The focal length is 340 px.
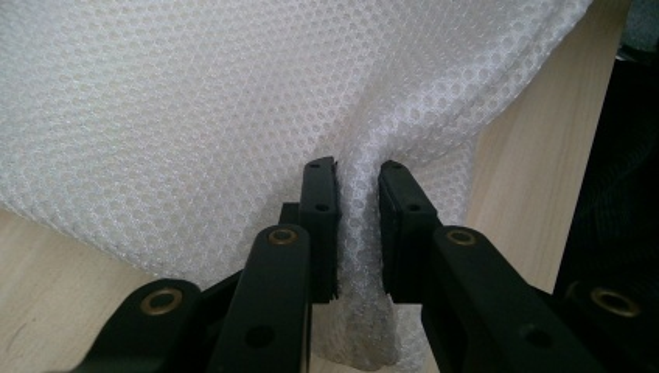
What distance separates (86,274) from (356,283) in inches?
3.98

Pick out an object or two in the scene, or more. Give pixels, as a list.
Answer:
- mesh cloth [233,100]

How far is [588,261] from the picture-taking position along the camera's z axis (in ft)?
0.57

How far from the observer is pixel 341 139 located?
118mm

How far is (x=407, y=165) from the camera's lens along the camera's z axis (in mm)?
112

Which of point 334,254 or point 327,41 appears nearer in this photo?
point 334,254

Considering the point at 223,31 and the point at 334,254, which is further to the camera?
the point at 223,31

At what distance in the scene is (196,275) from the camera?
10.1 centimetres

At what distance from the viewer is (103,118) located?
11.2 cm

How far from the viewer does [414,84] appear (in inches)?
4.08

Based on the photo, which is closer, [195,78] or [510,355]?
[510,355]

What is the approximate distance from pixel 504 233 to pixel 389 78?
89 mm

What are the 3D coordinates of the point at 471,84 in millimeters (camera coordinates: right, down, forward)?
(43, -30, 100)

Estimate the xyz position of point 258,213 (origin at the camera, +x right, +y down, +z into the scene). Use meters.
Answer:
(-0.022, 0.009, 0.108)

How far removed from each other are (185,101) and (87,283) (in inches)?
2.93

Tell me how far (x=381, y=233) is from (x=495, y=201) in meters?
0.09

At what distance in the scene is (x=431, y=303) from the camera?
0.08 meters

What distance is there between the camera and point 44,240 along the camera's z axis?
0.12 metres
